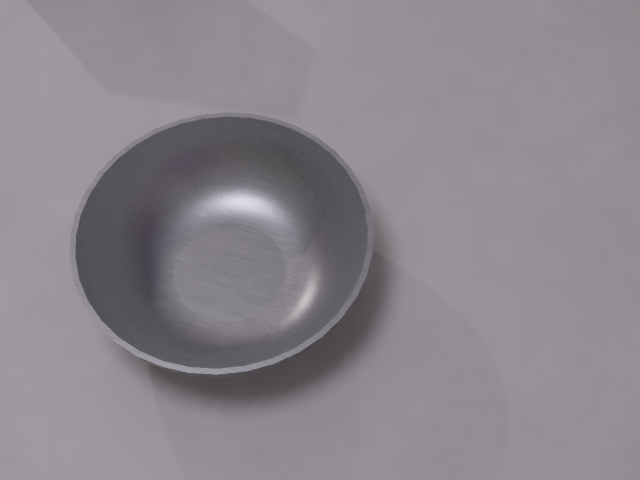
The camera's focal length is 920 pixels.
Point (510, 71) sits 601 mm from the camera.
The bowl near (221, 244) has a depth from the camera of 531 mm.
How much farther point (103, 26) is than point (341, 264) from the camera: 116 mm.
